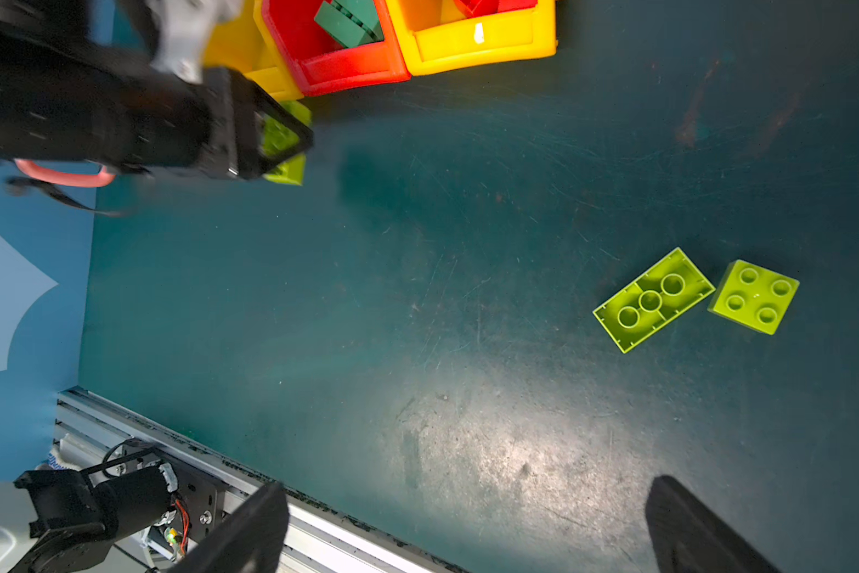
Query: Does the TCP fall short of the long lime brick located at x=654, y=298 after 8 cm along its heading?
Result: yes
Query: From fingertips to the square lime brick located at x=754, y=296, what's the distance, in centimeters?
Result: 22.0
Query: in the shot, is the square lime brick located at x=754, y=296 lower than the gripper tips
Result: no
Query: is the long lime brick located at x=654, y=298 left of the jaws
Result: no
